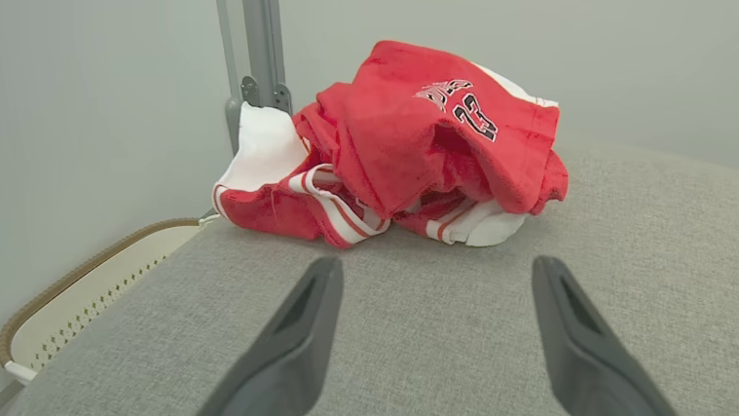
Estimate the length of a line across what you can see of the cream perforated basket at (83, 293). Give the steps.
Physical size ≈ 26.9 cm
Opposite edges: (2, 365), (167, 220)
Size in pixels = sqrt((167 - 2)^2 + (365 - 220)^2) = 220 px
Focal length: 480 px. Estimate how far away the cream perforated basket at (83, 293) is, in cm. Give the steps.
Depth = focal length * physical size / size in pixels = 480 * 26.9 / 220 = 58.7 cm
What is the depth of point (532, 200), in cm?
27.1
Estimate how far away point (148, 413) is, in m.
0.221
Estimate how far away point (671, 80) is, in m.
0.723
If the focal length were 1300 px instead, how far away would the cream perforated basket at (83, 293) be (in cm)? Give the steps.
Depth = focal length * physical size / size in pixels = 1300 * 26.9 / 220 = 159.0 cm
